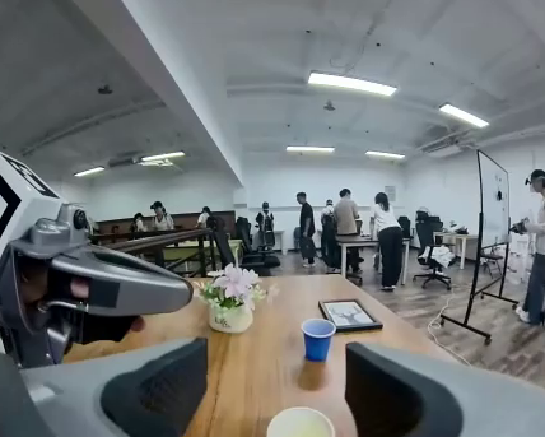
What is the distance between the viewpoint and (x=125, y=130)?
379.4cm

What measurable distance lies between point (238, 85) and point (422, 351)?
400.9 cm

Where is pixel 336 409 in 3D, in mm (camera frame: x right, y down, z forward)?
(108, 310, 215)

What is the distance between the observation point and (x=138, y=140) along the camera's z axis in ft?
14.293

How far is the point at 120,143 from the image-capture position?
423.9 centimetres

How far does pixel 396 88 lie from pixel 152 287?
3.375 meters

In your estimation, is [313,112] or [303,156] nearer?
[313,112]

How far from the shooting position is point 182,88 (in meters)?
1.451

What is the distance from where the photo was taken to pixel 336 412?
209 millimetres

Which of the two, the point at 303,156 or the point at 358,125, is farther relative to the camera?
the point at 303,156

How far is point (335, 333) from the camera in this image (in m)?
0.457

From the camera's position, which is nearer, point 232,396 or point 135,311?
point 135,311

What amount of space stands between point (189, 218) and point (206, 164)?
1692 millimetres

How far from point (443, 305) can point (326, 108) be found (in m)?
3.354

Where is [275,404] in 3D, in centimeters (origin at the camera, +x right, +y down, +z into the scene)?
(0.5, 31.1, 23.5)

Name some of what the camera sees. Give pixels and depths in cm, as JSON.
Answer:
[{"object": "tablet", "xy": [350, 316], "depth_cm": 52.7}, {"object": "blue cup", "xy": [317, 338], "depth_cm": 33.9}]

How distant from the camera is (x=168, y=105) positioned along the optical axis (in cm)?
159.4

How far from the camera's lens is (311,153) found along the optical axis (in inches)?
233.92
